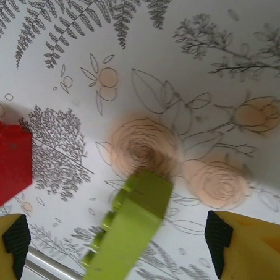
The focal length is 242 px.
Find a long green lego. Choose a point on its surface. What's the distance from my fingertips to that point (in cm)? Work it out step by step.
Where the fingertips would meet: at (117, 223), depth ≈ 9.3 cm
Long green lego: at (131, 227), depth ≈ 10.9 cm
Ahead = object depth - fingertip depth = 10.9 - 9.3 = 1.6 cm
Right of the fingertips ≈ 0.7 cm
Down from the fingertips ≈ 0.8 cm
Straight-line distance = sqrt(ahead^2 + right^2 + down^2) = sqrt(1.6^2 + 0.7^2 + 0.8^2) = 1.9 cm
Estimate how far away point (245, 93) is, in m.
0.105
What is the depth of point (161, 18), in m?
0.109
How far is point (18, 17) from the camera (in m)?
0.134
